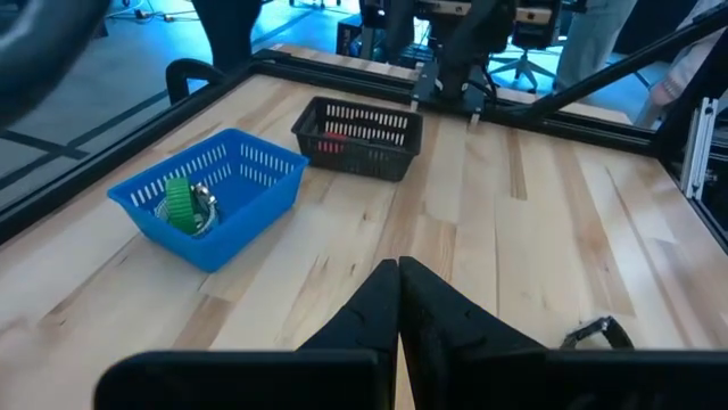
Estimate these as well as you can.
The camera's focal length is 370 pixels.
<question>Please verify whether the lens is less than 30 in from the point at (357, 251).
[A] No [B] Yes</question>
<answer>B</answer>
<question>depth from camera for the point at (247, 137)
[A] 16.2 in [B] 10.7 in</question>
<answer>A</answer>
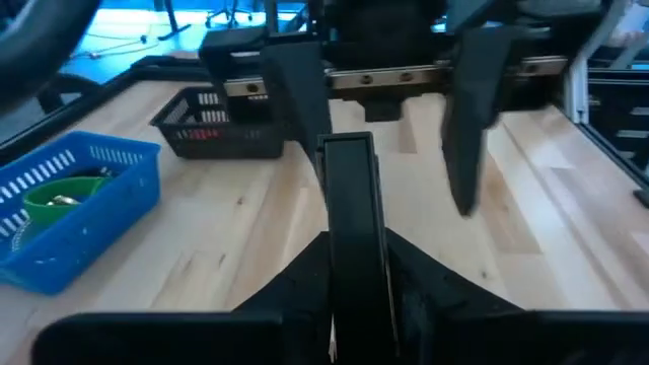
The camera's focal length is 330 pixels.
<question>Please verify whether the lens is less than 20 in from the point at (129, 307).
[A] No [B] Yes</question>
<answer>B</answer>
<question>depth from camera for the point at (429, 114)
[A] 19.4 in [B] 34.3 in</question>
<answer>A</answer>
